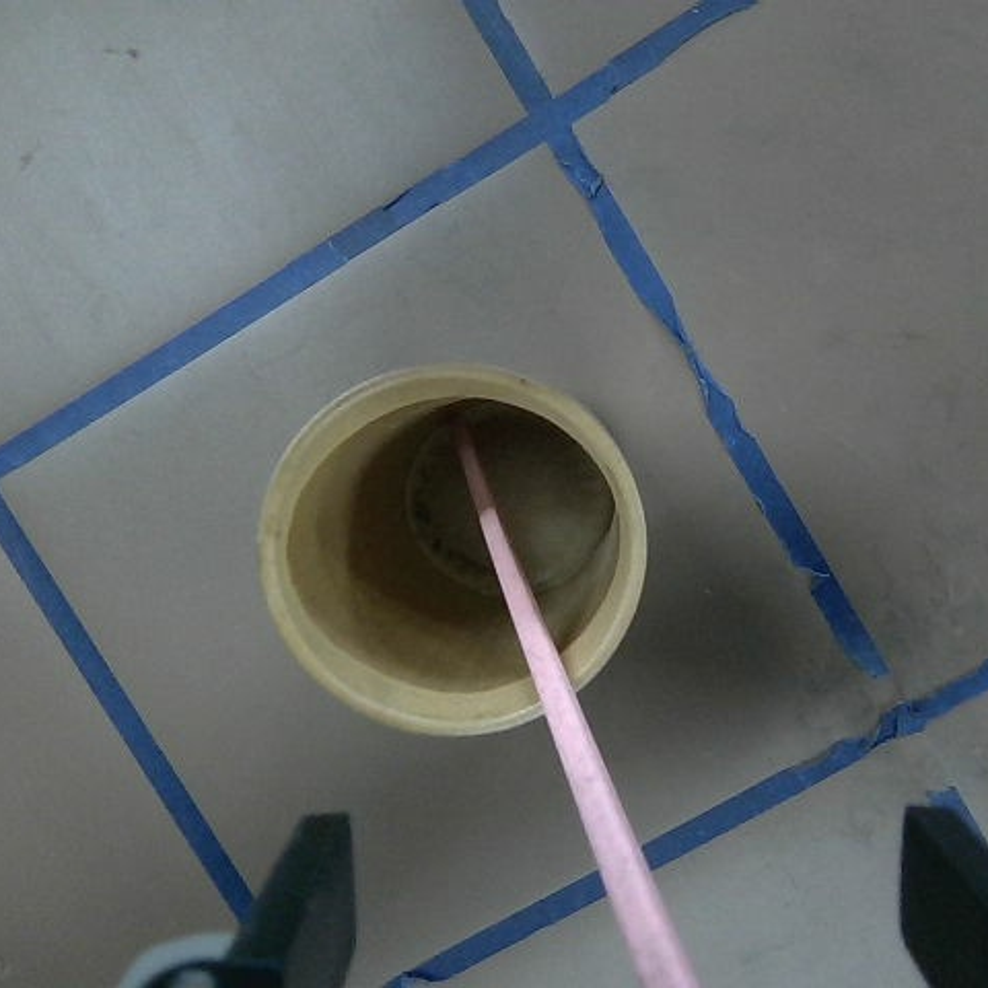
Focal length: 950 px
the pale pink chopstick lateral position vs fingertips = Right: 0.1 in.
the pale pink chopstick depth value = 5.6 in.
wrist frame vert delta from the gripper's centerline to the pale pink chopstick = Down: 0.2 in.
